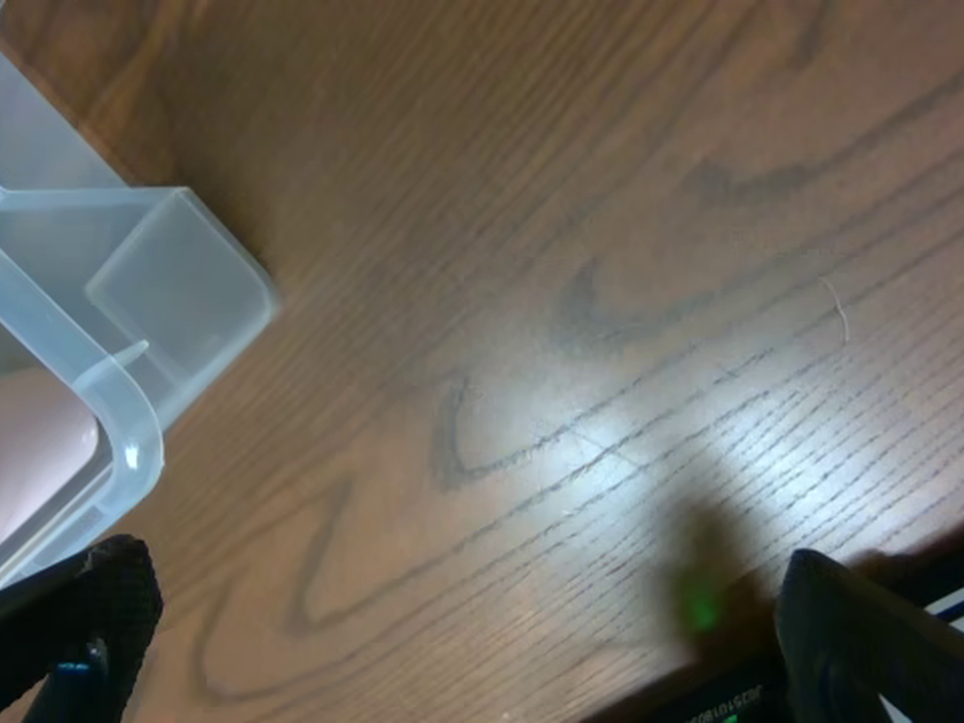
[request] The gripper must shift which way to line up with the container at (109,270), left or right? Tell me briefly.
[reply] Should be left.
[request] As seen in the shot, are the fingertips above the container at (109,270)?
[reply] No.
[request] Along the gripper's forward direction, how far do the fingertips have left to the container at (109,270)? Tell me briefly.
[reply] The container at (109,270): 0.217 metres.
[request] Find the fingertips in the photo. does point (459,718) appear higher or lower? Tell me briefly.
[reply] Point (459,718) is lower in the photo.
